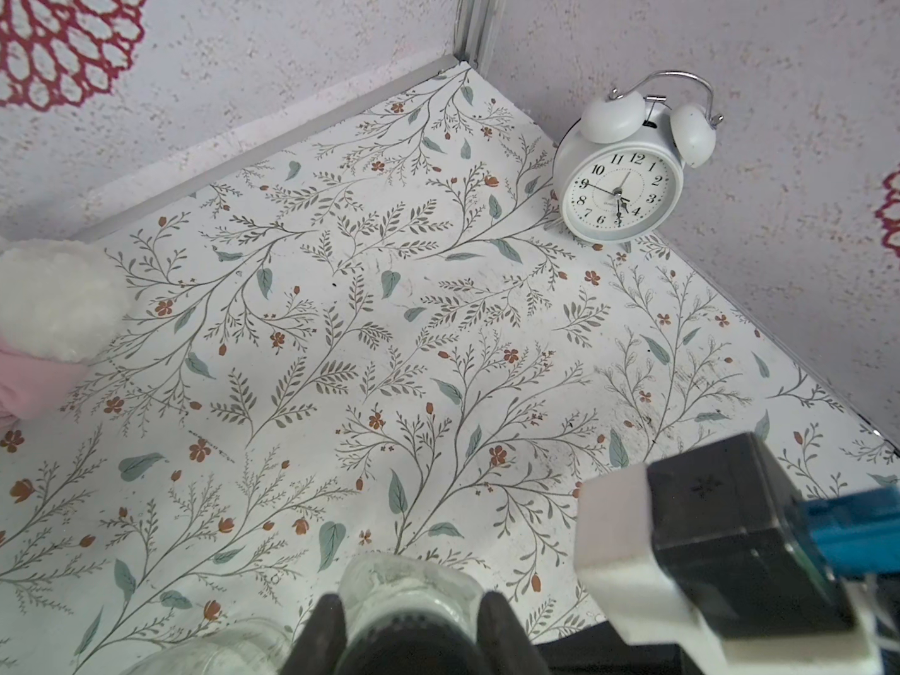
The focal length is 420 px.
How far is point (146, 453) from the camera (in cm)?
32.6
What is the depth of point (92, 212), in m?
0.410
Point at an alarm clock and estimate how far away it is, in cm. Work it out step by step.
Pixel: (625, 151)
Edges: (581, 116), (682, 187)
Span in the image = √((682 − 581)² + (187 − 116)²) = 123 px
Actual span ≈ 10.5 cm
Depth = focal length × actual span ÷ span in the image = 420 × 10.5 ÷ 123 = 35.9 cm
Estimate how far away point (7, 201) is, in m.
0.364
